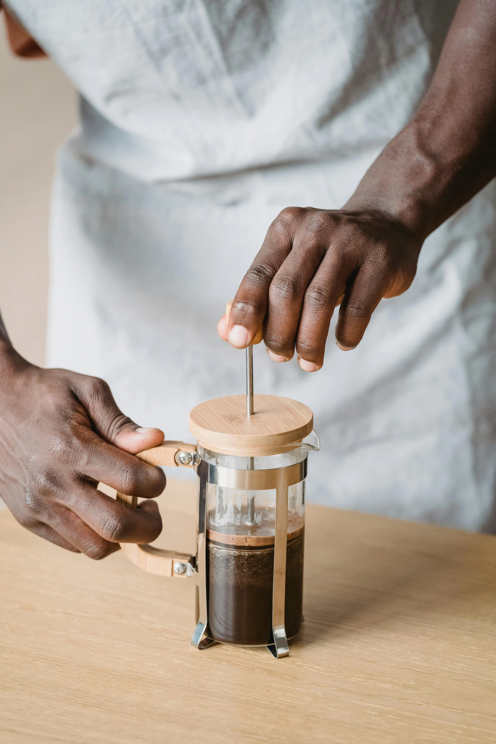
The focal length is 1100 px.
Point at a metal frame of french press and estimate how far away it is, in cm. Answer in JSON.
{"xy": [279, 545], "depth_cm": 76.0}
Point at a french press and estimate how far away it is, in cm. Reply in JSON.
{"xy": [242, 517], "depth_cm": 78.2}
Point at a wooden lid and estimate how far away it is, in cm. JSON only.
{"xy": [252, 429], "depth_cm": 74.8}
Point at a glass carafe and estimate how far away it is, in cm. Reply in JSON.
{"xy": [252, 553], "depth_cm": 76.1}
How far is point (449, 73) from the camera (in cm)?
90.2
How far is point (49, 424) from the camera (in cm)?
80.1
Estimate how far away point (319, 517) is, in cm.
100.7
